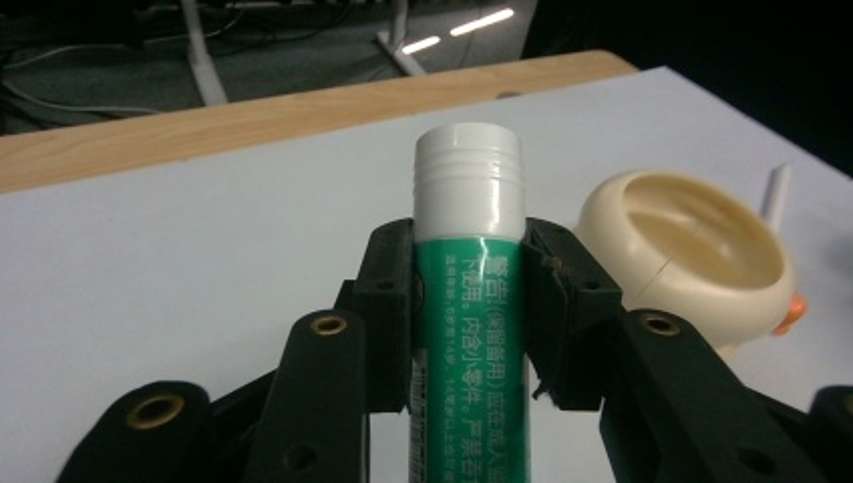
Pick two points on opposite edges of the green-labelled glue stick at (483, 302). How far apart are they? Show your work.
Actual size ≈ 2.1 cm
Opposite edges: (421, 302), (522, 302)
Apparent size = 522 - 421 = 101 px
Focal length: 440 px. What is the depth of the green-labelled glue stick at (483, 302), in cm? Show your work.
Distance from the camera = focal length · actual size / apparent size = 440 · 2.1 / 101 = 9.1 cm
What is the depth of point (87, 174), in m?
0.324
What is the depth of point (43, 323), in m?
0.226
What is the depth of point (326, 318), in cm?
7.3
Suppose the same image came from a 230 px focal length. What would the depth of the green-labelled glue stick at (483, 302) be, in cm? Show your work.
Distance from the camera = focal length · actual size / apparent size = 230 · 2.1 / 101 = 4.8 cm
